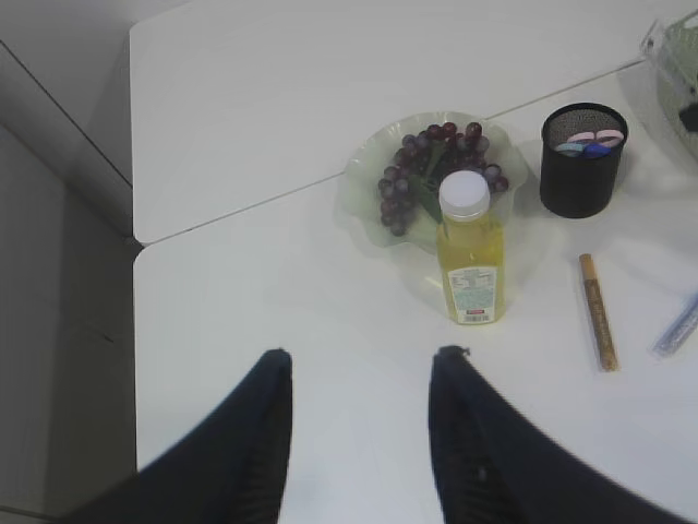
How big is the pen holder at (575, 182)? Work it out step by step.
Physical size ≈ 12.9 cm
Edges: (581, 218), (586, 102)
Size in pixels = √((586 - 581)² + (218 - 102)²) = 116 px
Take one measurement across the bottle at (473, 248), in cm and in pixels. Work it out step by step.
Physical size ≈ 5.7 cm
Edges: (437, 248), (503, 248)
Size in pixels = 503 - 437 = 66 px
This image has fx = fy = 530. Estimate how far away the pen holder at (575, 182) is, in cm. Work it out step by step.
Distance from the camera = focal length × physical size / size in pixels = 530 × 12.9 / 116 = 58.9 cm
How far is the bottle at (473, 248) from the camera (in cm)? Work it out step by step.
Distance from the camera = focal length × physical size / size in pixels = 530 × 5.7 / 66 = 45.8 cm
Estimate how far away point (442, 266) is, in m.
0.49
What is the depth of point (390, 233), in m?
0.65
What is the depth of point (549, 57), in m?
0.78
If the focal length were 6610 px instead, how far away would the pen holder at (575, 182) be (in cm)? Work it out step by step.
Distance from the camera = focal length × physical size / size in pixels = 6610 × 12.9 / 116 = 735.1 cm
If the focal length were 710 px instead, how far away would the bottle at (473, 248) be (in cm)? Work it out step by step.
Distance from the camera = focal length × physical size / size in pixels = 710 × 5.7 / 66 = 61.3 cm
